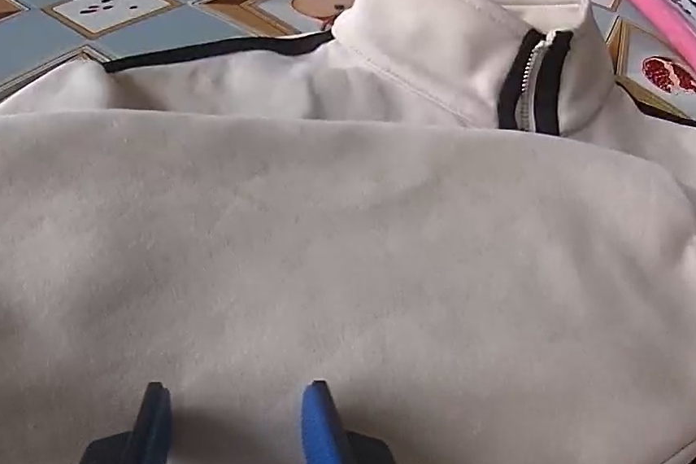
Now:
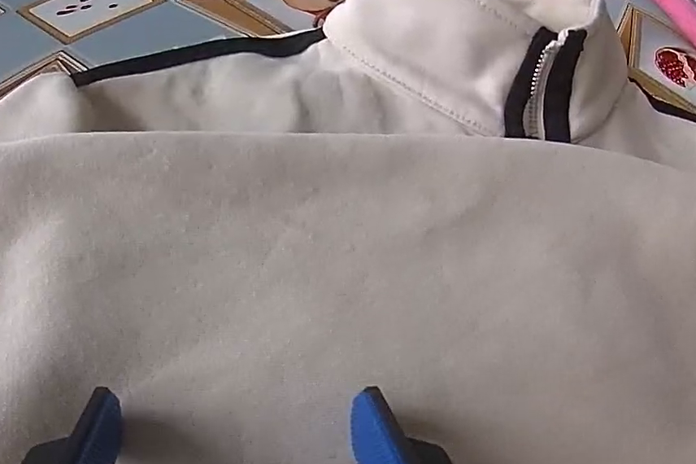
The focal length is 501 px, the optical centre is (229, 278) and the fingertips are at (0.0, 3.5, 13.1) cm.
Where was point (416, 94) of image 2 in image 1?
[418, 90]
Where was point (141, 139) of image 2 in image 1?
[167, 118]
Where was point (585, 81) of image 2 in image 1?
[572, 80]
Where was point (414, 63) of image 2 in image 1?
[416, 62]
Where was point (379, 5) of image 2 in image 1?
[384, 8]
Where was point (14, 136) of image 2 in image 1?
[51, 108]
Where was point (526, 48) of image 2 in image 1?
[517, 48]
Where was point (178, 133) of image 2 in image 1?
[202, 115]
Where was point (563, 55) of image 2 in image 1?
[550, 55]
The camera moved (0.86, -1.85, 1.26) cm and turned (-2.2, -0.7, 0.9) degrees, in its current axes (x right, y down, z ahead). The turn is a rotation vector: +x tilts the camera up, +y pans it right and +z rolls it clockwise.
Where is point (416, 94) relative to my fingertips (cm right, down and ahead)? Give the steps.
In image 1: (418, 90)
Lens distortion: too large to triangulate
Depth by eye ≈ 18.8 cm
Right of the camera ≈ 7.8 cm
Down from the camera ≈ -7.6 cm
From the fingertips = (right, down, depth) - fingertips = (7.8, -7.6, 18.8) - (0.0, 3.5, 13.1) = (7.8, -11.1, 5.7) cm
Between the fingers? no
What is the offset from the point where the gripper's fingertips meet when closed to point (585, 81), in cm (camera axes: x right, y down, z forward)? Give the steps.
In image 1: (572, 80)
Lens distortion: too large to triangulate
Depth by eye ≈ 17.1 cm
Right of the camera ≈ 16.1 cm
Down from the camera ≈ -8.9 cm
From the fingertips = (right, down, depth) - fingertips = (16.1, -8.9, 17.1) - (0.0, 3.5, 13.1) = (16.1, -12.4, 4.0) cm
Between the fingers? no
